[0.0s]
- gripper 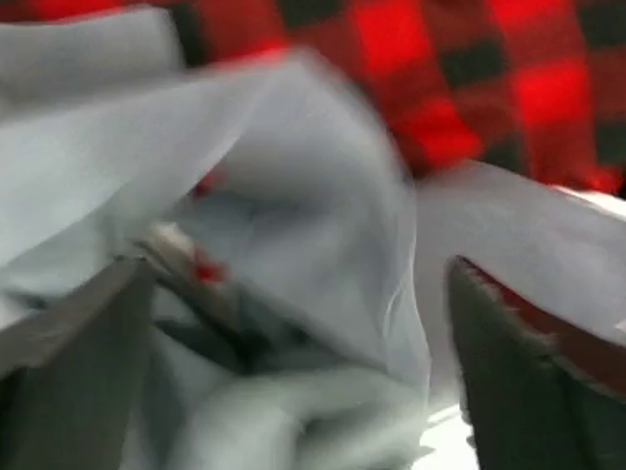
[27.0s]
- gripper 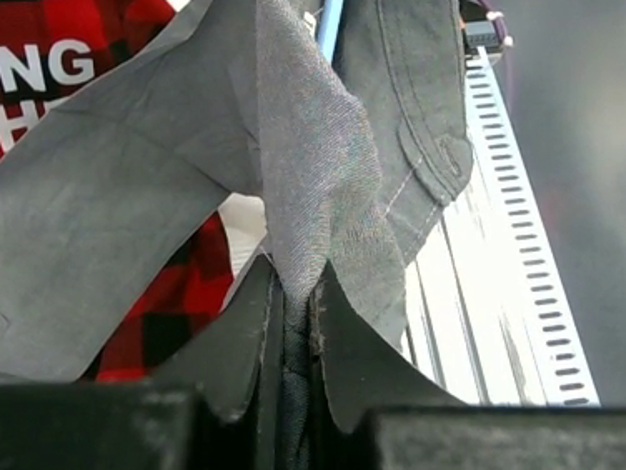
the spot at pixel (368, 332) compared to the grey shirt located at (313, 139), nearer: spot at pixel (368, 332)
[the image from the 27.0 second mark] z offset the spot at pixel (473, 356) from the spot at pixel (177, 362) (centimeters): 42
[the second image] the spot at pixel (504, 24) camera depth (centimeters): 63
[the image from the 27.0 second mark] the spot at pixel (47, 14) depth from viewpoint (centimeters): 38
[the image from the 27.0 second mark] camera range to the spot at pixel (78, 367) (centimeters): 46
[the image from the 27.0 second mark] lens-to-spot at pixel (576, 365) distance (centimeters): 50
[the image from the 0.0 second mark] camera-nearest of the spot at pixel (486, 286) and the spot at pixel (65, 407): spot at pixel (65, 407)
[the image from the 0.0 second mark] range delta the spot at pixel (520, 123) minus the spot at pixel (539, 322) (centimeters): 29
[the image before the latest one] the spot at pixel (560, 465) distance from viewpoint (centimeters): 9
